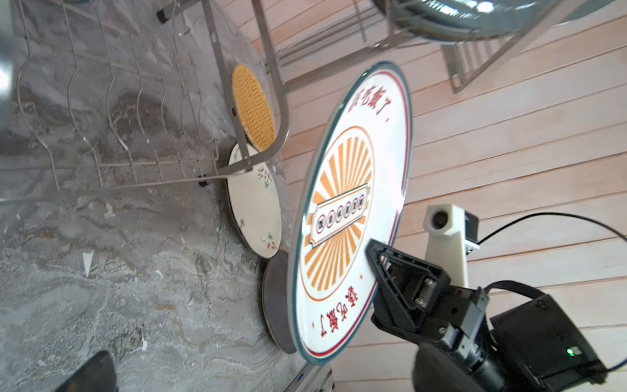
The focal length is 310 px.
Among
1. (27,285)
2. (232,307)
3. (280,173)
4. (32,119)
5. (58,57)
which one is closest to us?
(27,285)

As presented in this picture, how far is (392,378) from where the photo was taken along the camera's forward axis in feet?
2.468

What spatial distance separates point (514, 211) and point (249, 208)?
562mm

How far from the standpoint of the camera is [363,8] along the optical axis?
0.808m

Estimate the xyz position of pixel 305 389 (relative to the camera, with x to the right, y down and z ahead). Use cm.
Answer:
(-2.0, 34.1, 59.9)

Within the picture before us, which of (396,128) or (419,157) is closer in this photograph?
(396,128)

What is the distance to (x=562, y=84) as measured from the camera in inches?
28.58

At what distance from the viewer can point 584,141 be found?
0.711 m

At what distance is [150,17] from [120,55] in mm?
106

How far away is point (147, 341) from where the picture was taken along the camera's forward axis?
279mm

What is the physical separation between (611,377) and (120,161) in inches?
34.89

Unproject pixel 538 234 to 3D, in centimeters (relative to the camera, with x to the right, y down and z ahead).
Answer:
(44.6, 7.1, 71.6)

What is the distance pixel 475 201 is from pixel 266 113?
0.496 meters

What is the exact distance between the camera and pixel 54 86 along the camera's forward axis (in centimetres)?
23.5

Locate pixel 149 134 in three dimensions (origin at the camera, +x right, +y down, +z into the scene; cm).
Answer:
(-19.4, -6.8, 33.7)

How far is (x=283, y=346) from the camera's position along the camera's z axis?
52.5 cm

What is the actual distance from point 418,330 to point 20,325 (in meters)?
0.314

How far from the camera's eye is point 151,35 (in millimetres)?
383

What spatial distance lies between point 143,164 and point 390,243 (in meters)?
0.272

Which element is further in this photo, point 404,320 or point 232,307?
point 232,307

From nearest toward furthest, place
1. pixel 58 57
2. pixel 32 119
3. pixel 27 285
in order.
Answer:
1. pixel 27 285
2. pixel 32 119
3. pixel 58 57

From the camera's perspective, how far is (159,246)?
12.49 inches

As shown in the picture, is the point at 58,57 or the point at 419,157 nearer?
the point at 58,57
